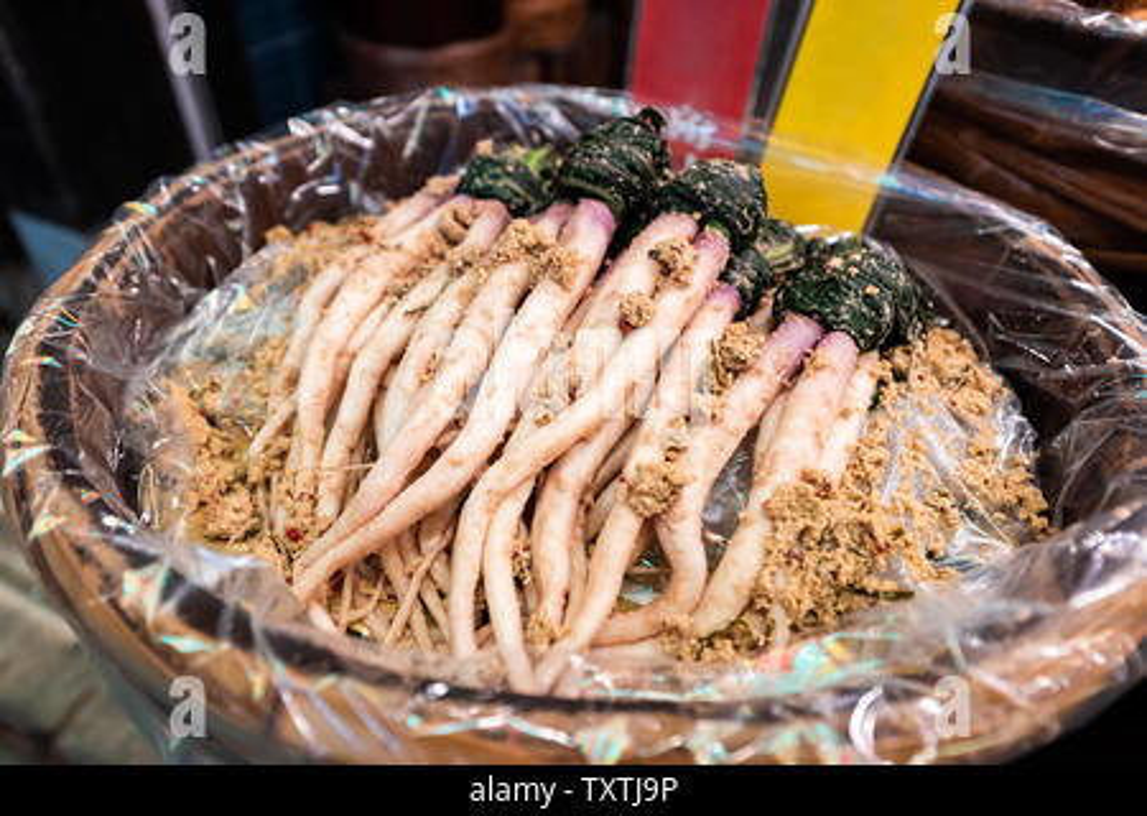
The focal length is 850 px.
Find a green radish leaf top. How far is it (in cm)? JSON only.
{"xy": [857, 291], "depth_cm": 41.7}
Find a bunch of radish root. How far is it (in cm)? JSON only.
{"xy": [559, 401], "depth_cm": 39.3}
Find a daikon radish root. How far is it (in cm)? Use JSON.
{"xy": [602, 442], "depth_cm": 38.7}
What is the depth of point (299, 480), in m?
0.403
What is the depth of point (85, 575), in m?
0.318
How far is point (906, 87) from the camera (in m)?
0.452
